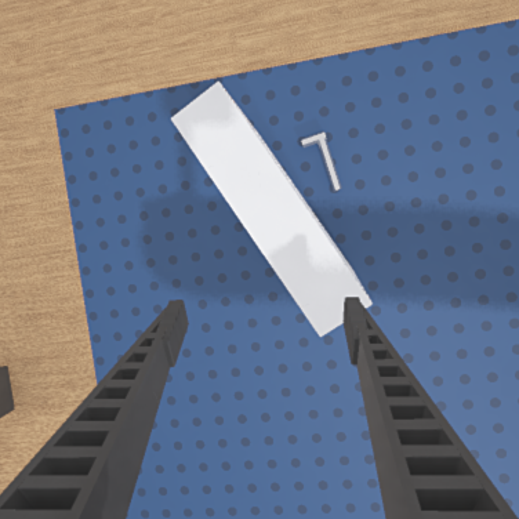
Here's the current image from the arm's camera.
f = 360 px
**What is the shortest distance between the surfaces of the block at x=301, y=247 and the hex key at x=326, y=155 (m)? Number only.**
0.030

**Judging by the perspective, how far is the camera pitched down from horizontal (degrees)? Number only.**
78

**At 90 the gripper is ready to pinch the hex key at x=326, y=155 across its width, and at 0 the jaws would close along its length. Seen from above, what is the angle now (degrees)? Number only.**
73

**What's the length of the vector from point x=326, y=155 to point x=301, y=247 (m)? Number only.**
0.166

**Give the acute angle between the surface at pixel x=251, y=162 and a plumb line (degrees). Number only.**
90

